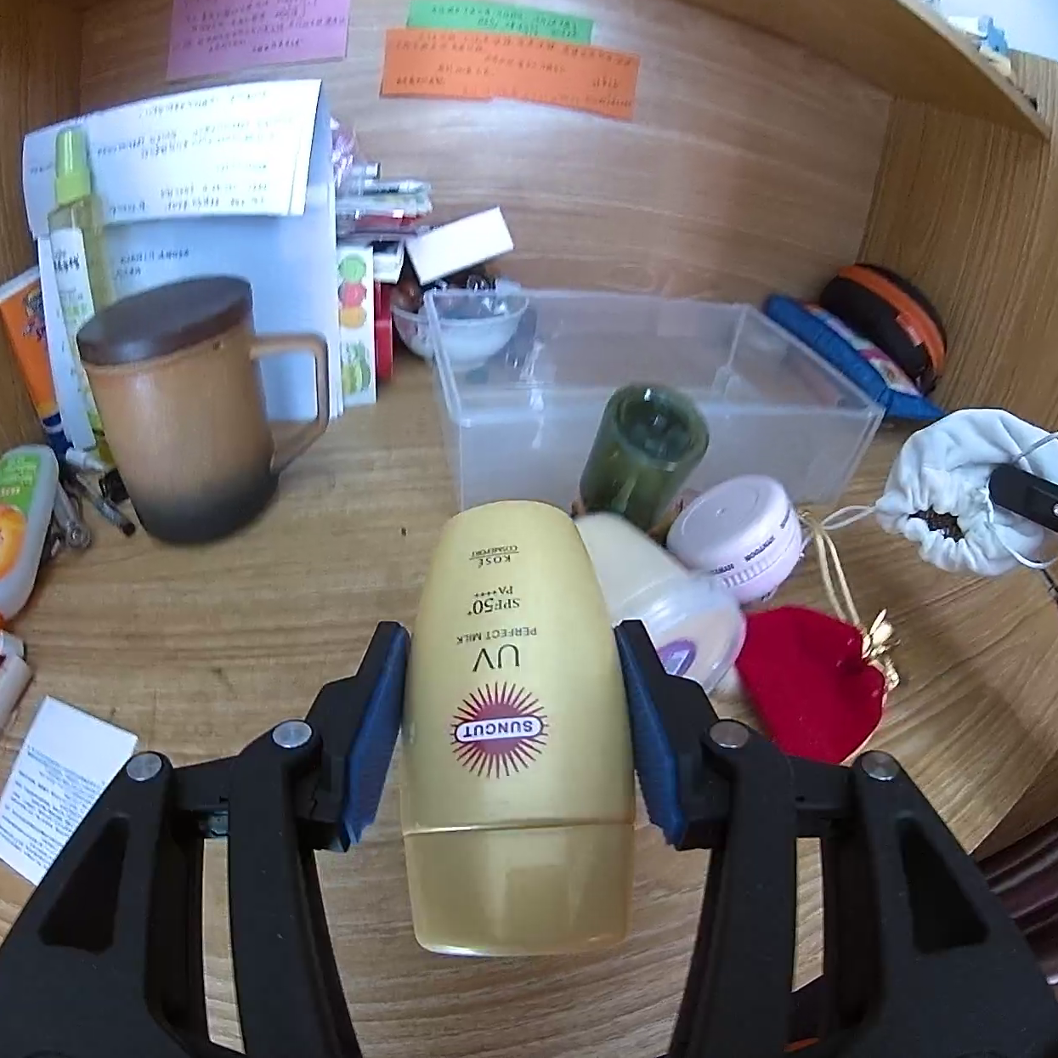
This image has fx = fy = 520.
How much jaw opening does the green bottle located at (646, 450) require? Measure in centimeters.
Somewhere near 3.8 cm.
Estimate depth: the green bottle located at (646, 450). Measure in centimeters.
Roughly 18.2 cm.
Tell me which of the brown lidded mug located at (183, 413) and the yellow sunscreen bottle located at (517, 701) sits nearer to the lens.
The yellow sunscreen bottle is in front.
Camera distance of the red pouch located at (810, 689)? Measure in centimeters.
It's 18.5 cm away.
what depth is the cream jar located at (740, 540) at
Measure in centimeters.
The camera is 20.3 cm from the cream jar located at (740, 540).
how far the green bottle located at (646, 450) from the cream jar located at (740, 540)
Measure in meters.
About 0.062 m, straight-line.
